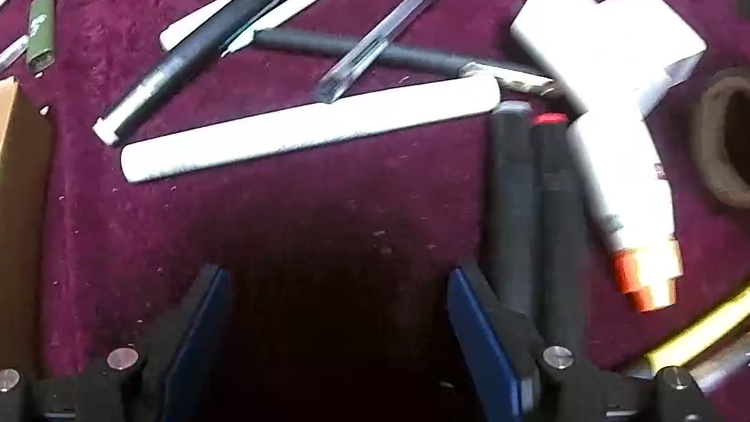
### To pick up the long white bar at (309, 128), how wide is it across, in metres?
The breadth of the long white bar at (309, 128) is about 0.016 metres.

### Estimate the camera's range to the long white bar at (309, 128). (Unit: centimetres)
Seen from the camera, the long white bar at (309, 128) lies at a depth of 15.0 centimetres.

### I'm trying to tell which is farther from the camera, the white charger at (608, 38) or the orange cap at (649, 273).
Between the white charger at (608, 38) and the orange cap at (649, 273), the one lying at greater depth is the white charger.

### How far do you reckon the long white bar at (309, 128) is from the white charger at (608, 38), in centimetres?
As the crow flies, the long white bar at (309, 128) to the white charger at (608, 38) is 12.1 centimetres.

